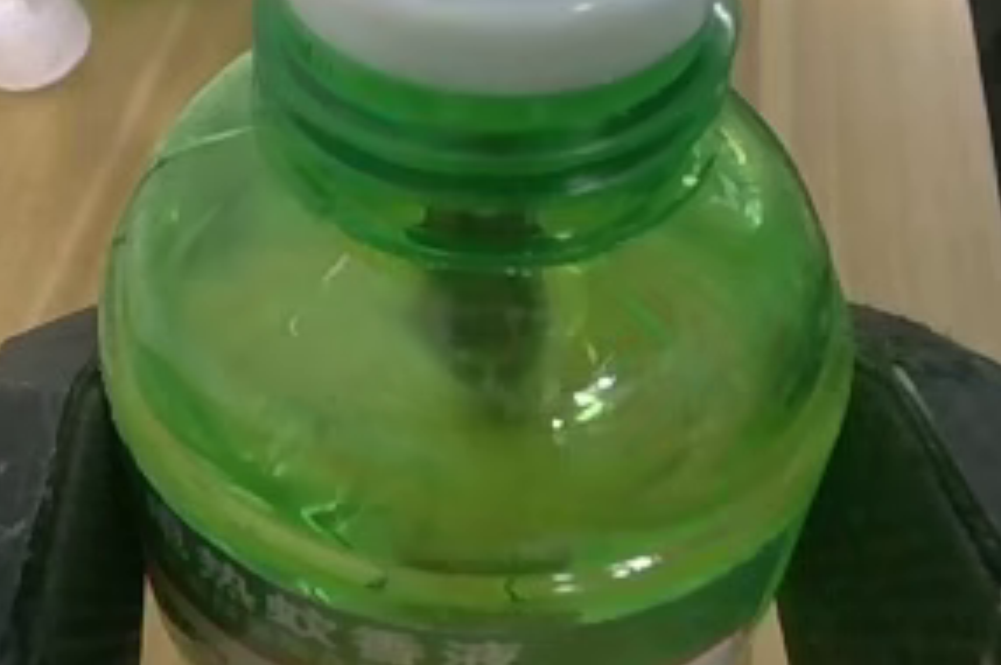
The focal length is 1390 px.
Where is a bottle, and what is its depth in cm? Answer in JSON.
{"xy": [481, 320], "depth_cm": 6.6}
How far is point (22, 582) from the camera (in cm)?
6.3
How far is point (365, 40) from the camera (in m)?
0.060
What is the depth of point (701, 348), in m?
0.068
